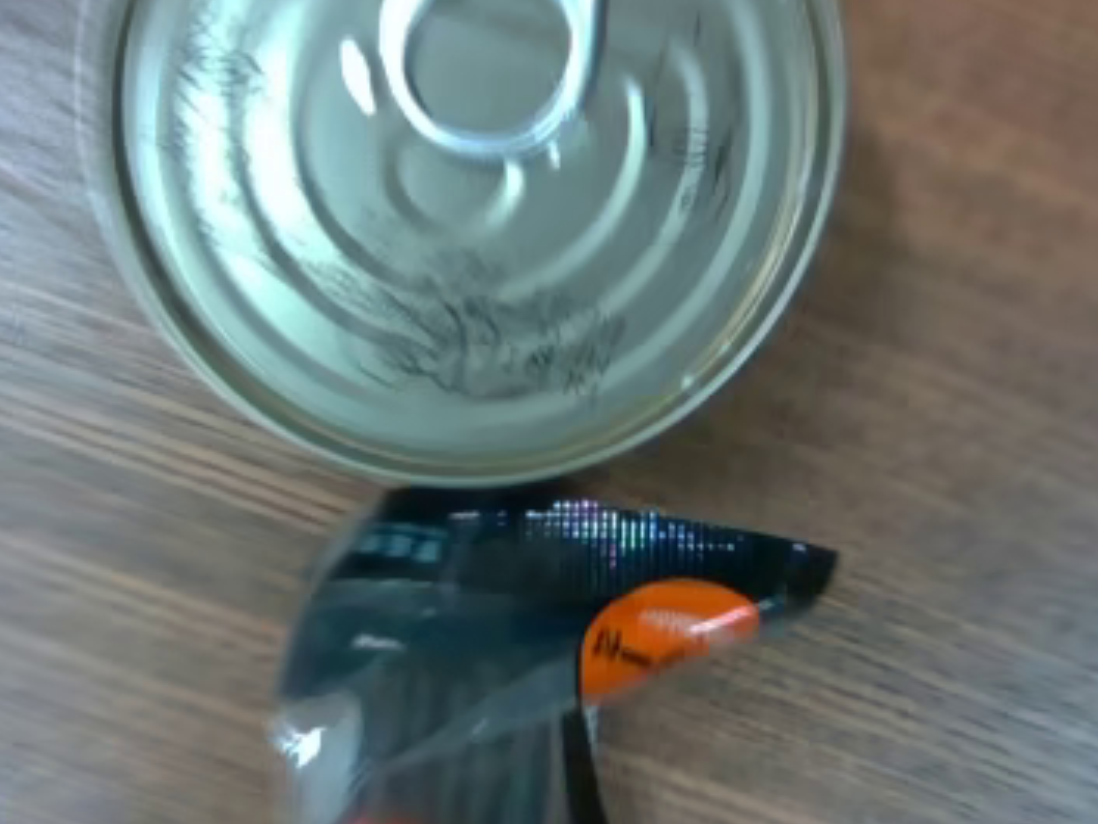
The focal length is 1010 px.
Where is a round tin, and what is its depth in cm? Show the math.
Location: (465, 160)
Opposite edges: (101, 216), (825, 216)
Span in pixels = 825 - 101 = 724 px
Real span ≈ 7.7 cm
Depth = focal length × real span / span in pixels = 1010 × 7.7 / 724 = 10.7 cm
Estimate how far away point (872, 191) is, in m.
0.136
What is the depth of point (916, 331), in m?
0.138
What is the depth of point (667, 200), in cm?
10.4
